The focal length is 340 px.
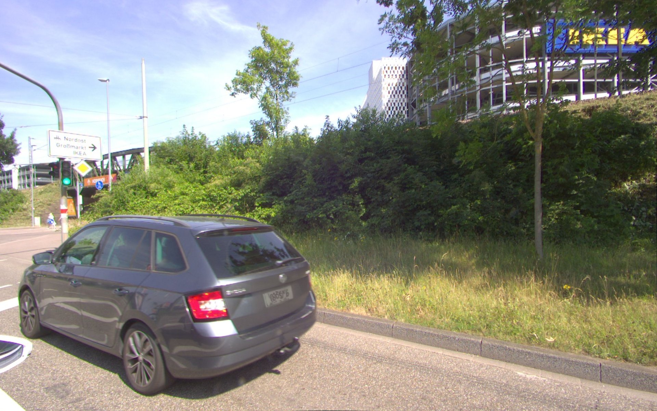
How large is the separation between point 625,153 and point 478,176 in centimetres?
521

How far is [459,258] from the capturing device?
7689 millimetres

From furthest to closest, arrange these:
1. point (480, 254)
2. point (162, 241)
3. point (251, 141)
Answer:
1. point (251, 141)
2. point (480, 254)
3. point (162, 241)

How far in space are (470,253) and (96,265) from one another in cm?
782

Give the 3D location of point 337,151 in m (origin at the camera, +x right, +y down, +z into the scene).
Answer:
(0.37, -2.34, 13.53)

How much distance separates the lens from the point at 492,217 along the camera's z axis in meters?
9.46

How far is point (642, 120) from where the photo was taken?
13.8 meters

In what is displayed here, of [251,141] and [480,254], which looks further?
[251,141]

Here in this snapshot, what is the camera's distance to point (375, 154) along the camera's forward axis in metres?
13.1

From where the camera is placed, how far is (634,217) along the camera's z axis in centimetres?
912

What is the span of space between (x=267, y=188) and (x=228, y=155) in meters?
6.69

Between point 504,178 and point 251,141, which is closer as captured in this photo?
point 504,178

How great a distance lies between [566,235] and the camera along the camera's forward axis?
28.9ft

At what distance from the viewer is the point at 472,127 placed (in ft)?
23.7

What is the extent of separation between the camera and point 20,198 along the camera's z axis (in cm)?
4759

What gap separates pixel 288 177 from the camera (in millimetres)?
14469

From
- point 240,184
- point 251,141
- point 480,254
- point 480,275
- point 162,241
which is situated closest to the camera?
point 162,241

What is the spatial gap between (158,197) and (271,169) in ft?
18.0

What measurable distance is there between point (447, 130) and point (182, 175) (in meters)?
15.4

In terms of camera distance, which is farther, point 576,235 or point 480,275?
point 576,235

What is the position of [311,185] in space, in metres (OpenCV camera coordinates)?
(-0.60, -0.88, 11.61)

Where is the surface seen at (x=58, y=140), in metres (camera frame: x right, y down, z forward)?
(-8.94, -2.25, 11.09)

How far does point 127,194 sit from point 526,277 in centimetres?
1692
